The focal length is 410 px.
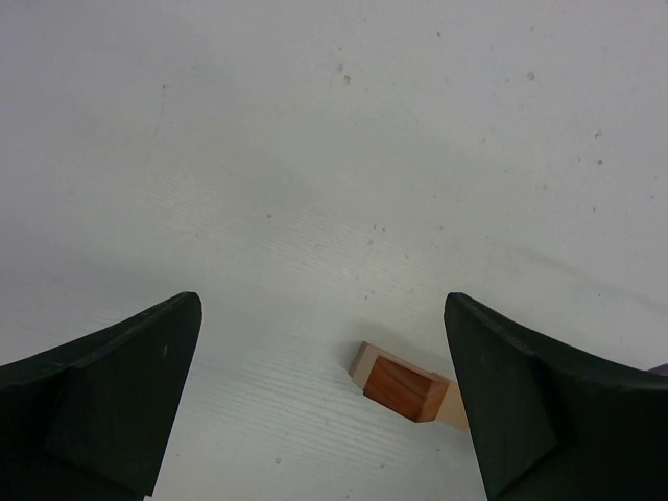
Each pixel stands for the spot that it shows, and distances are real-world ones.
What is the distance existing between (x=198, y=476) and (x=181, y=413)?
0.05 m

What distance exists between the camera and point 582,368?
73mm

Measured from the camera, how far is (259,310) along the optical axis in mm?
317

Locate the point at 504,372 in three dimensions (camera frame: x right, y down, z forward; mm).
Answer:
(38, 27, 94)

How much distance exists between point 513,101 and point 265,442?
0.37 metres

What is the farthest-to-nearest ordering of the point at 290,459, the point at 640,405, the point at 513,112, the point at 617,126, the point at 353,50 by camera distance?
1. the point at 617,126
2. the point at 513,112
3. the point at 353,50
4. the point at 290,459
5. the point at 640,405

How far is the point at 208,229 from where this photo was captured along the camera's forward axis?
12.22 inches

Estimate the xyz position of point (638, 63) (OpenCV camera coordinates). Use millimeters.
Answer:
(306, -196, 414)

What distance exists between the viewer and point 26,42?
28.7 centimetres

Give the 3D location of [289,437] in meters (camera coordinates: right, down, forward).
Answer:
(-0.040, 0.145, 0.318)

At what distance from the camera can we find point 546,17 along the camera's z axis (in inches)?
15.34

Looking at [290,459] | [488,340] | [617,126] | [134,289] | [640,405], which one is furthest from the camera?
[617,126]

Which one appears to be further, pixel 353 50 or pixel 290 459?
pixel 353 50

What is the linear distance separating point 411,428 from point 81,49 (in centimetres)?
39.2

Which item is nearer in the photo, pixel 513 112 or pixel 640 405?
pixel 640 405

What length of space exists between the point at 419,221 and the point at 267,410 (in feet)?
0.65

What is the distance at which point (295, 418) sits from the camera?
1.050ft

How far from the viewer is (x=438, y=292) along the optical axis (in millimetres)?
354

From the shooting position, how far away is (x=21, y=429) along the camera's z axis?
65mm

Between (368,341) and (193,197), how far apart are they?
18.0cm

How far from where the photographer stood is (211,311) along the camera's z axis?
0.31m

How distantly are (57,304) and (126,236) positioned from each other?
0.07 m

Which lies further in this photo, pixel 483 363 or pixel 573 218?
pixel 573 218
